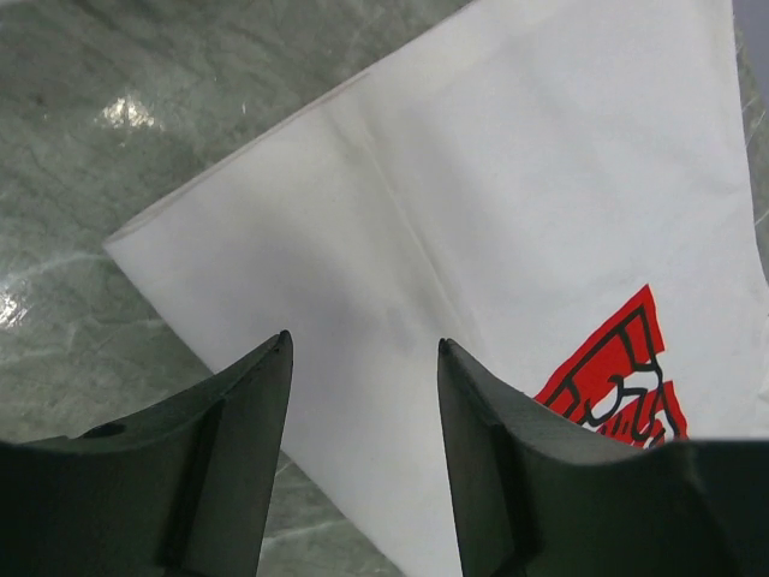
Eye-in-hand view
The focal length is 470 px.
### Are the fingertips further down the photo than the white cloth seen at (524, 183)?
yes

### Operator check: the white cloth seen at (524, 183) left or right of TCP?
right

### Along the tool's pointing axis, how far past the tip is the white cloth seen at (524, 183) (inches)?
5.3

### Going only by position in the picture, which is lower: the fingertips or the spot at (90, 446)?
the spot at (90, 446)

